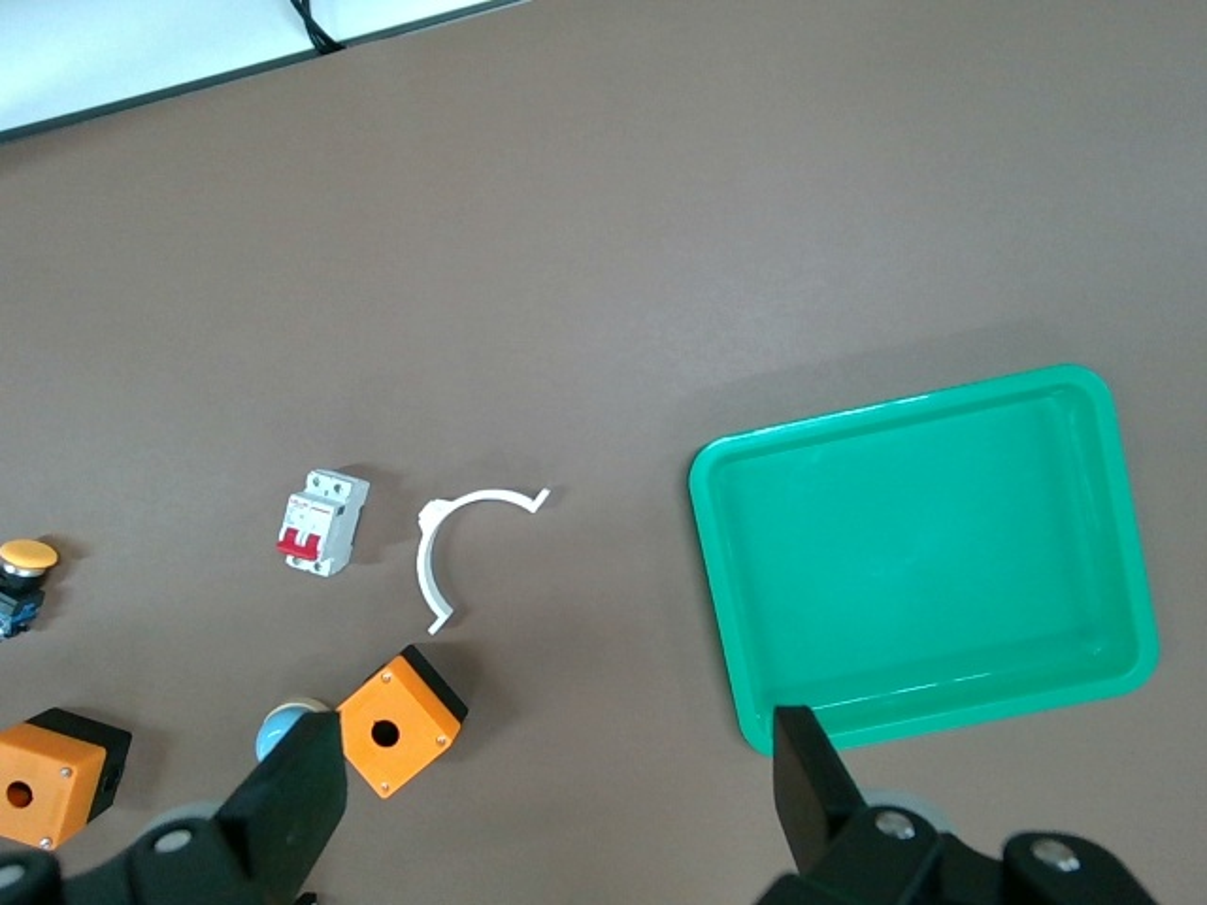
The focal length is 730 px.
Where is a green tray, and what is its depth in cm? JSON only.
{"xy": [925, 560], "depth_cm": 59.6}
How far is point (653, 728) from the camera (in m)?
0.62
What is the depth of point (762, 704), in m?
0.60
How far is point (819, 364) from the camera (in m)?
0.59
